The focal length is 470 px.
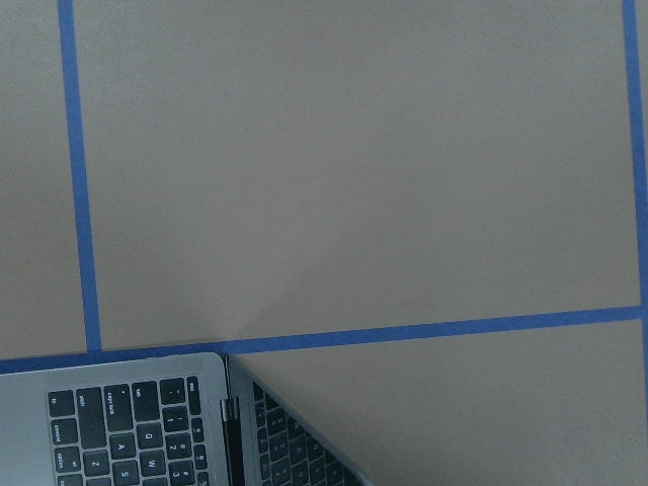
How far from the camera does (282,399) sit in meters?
0.338

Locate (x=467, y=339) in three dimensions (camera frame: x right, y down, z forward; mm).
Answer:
(104, 69, 341)

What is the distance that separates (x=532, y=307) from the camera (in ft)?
1.123

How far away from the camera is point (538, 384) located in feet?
1.128

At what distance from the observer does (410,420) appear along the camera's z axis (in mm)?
341

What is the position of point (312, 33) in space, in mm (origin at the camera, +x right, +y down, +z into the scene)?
(-8, -149, 332)

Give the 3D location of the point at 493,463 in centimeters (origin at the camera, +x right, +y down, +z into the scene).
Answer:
(12.4, 16.0, 34.4)

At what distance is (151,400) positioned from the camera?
327 mm

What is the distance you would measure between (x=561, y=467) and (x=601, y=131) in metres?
0.249

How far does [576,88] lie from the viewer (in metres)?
0.340

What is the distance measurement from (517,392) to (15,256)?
371 millimetres

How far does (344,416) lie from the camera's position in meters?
0.340

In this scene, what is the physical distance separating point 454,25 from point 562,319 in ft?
0.743

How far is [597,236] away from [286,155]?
23.4 cm

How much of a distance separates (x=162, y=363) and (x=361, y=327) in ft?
0.470

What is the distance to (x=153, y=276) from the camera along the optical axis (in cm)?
33.1

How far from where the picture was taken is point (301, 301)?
336mm

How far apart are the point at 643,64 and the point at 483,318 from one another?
220 millimetres
